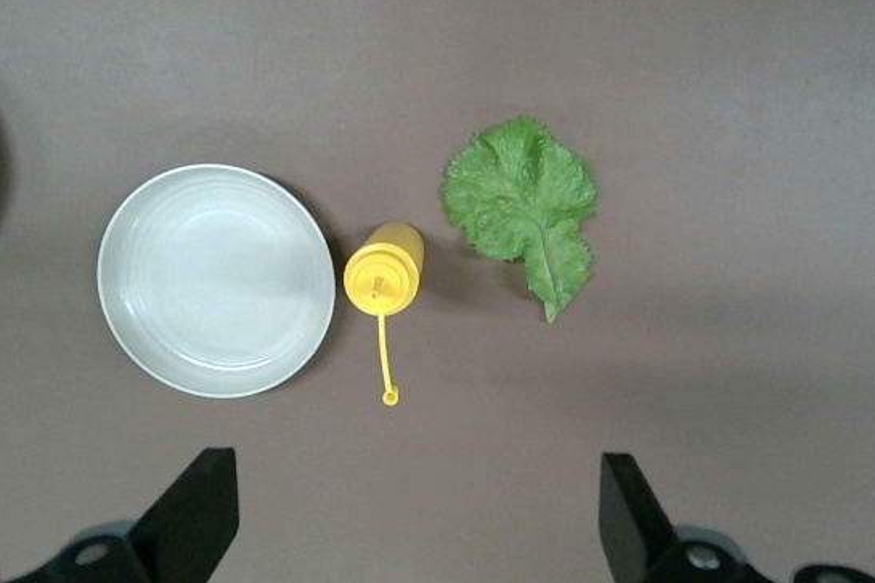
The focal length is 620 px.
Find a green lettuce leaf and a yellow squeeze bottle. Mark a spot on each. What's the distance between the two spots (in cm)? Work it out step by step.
Green lettuce leaf: pixel (522, 198), depth ≈ 51.2 cm
Yellow squeeze bottle: pixel (386, 273), depth ≈ 38.2 cm
Offset in the image plane ≈ 11.0 cm
Depth offset = 51.2 - 38.2 = 13.0 cm
Distance = sqrt(offset in the image plane^2 + depth offset^2) = sqrt(11.0^2 + 13.0^2) = 17.0 cm
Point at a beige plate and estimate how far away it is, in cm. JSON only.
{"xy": [219, 281], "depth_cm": 53.3}
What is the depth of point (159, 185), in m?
0.51
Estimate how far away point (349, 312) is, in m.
0.54
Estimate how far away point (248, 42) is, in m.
0.51
